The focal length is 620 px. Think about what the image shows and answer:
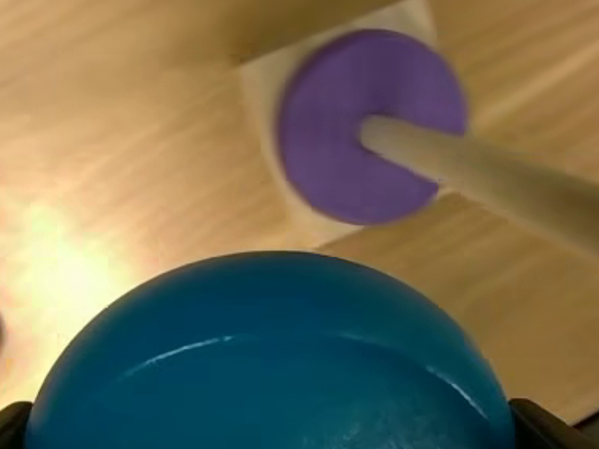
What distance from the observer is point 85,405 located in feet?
0.23

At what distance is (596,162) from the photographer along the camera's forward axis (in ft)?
1.02

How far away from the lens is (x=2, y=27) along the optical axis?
24.2 cm

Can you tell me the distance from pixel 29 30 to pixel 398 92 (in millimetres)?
149

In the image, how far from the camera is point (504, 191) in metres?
0.15

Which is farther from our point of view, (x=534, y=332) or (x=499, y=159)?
(x=534, y=332)

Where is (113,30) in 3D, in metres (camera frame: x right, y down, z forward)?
(-0.076, -0.079, 0.251)

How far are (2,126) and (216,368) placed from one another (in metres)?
0.22

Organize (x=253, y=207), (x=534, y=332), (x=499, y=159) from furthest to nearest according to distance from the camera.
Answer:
1. (x=534, y=332)
2. (x=253, y=207)
3. (x=499, y=159)

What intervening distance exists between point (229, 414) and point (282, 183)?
0.22m

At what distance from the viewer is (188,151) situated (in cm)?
27.1

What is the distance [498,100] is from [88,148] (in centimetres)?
18.6

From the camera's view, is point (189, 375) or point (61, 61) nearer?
point (189, 375)

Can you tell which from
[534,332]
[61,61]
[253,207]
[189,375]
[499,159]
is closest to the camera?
[189,375]

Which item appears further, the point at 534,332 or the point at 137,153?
the point at 534,332

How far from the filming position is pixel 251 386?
69 mm

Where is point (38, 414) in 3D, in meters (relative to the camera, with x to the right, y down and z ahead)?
(-0.032, 0.023, 0.073)

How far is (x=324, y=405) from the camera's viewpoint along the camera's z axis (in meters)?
0.07

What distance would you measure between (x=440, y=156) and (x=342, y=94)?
2.68 inches

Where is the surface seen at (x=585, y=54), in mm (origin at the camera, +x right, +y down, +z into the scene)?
(132, -79, 295)

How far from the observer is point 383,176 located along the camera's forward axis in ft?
0.82

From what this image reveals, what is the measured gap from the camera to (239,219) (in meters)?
0.28

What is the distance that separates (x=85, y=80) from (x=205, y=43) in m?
0.05
